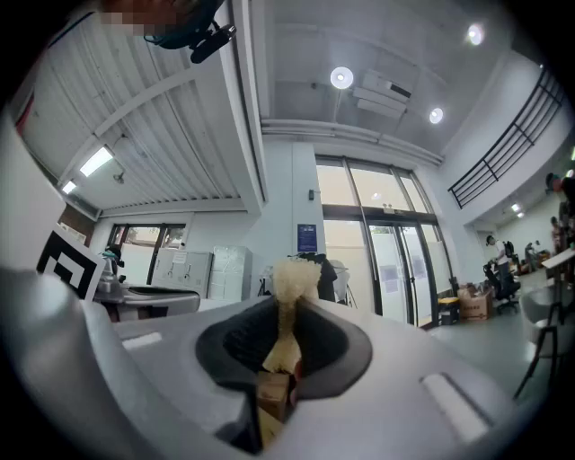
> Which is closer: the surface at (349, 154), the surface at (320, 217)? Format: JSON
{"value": "surface at (320, 217)"}
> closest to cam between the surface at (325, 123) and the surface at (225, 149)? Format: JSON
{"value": "surface at (225, 149)"}
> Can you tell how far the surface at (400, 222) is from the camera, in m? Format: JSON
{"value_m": 2.64}
